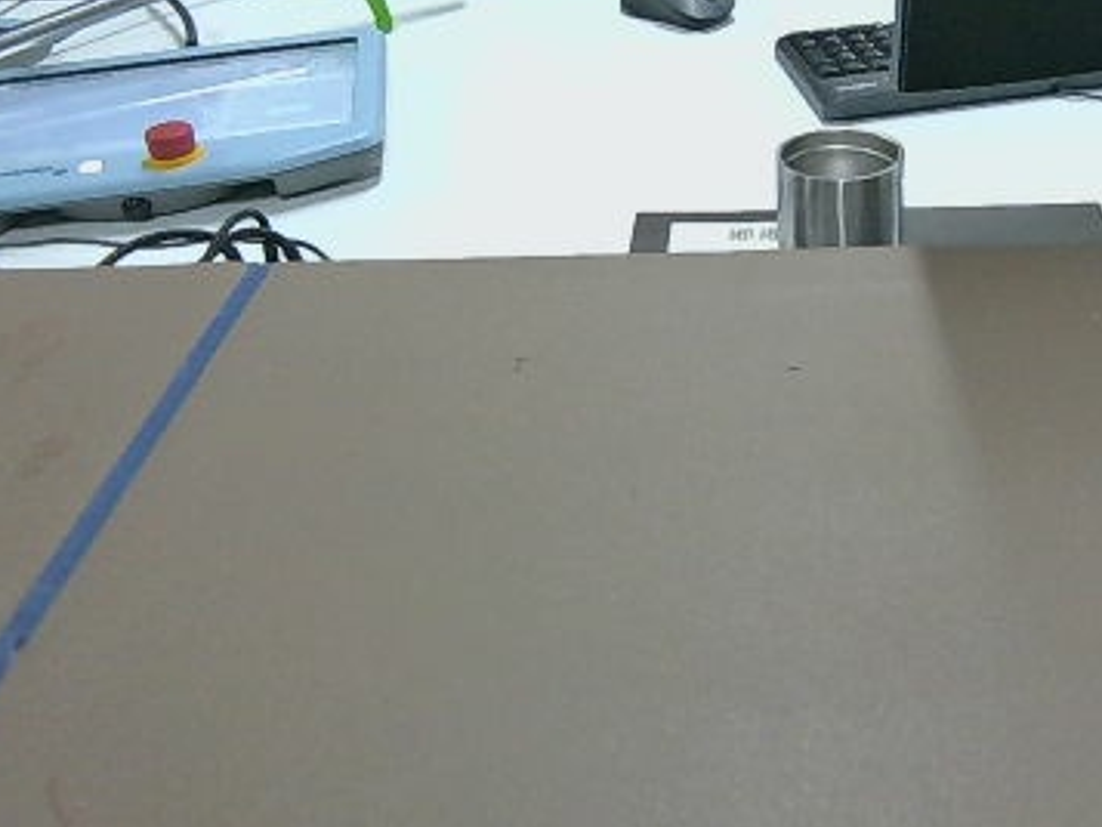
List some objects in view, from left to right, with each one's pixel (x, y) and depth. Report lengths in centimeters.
- silver metal cup: [834, 186], 61.4 cm
- black keyboard: [847, 72], 99.2 cm

